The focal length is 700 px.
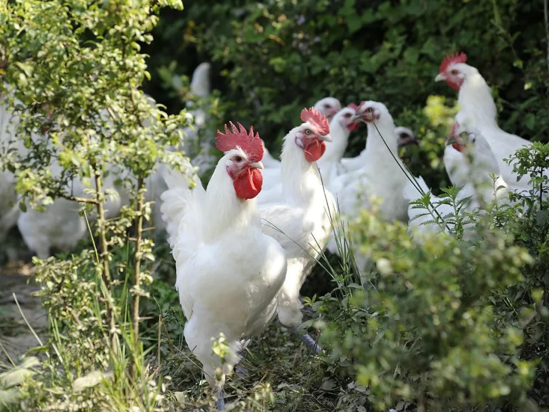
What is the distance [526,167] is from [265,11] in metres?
4.70

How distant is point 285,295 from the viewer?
4.45 m

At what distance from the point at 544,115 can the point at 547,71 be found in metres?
0.38

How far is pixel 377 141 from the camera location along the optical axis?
5466mm

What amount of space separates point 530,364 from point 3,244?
6820 millimetres

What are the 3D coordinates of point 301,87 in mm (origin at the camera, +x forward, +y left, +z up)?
(7318, -282, 1233)

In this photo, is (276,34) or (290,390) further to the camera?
(276,34)

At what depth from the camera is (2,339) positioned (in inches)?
203

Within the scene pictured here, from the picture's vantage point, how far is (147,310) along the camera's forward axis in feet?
16.8

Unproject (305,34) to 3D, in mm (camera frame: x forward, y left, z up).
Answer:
(7291, -321, 1783)

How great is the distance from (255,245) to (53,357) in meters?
1.82

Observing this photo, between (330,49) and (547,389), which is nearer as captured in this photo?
(547,389)

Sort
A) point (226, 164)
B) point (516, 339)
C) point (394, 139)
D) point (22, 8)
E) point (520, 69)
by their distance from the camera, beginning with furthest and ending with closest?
point (520, 69)
point (394, 139)
point (226, 164)
point (22, 8)
point (516, 339)

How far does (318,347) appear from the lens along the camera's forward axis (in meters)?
4.52

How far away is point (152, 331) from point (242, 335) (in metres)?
0.72

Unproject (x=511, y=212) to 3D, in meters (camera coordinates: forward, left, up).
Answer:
(3.11, -1.05, -0.03)

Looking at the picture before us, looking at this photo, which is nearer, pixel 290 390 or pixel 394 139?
pixel 290 390

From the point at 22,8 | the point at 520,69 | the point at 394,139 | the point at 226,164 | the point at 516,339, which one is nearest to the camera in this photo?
the point at 516,339

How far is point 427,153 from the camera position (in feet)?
20.1

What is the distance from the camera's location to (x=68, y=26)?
3.09m

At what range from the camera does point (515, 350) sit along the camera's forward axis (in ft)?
8.68

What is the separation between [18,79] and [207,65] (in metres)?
5.66

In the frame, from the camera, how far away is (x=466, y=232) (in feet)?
13.3
